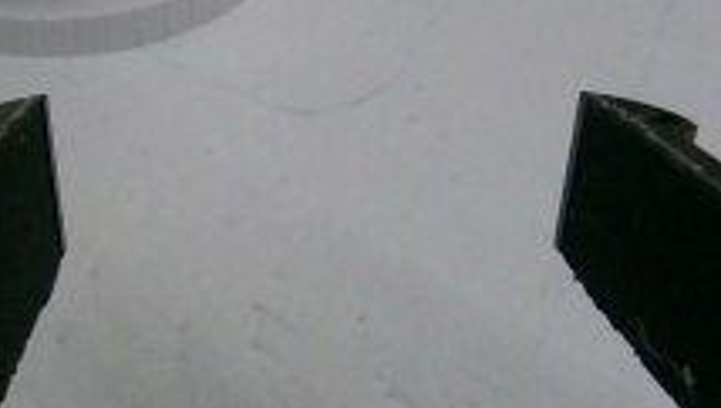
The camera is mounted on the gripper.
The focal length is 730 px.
<question>From where this photo was taken, how far away is the surface at <688, 55>?</question>
<answer>Around 27.5 cm</answer>
<question>From where this photo was taken, how far away is the surface at <453, 79>?</question>
<answer>Around 24.7 cm</answer>
<question>From where this photo was taken, how far away is the surface at <399, 369>?</question>
<answer>Around 17.6 cm</answer>
<question>From where this photo was taken, how far away is the surface at <715, 177>?</question>
<answer>Around 8.5 cm</answer>
<question>From where this photo was taken, how far away is the surface at <122, 25>?</question>
<answer>Around 22.8 cm</answer>
<question>From where this photo was taken, how far away is the surface at <715, 278>?</question>
<answer>Around 8.2 cm</answer>
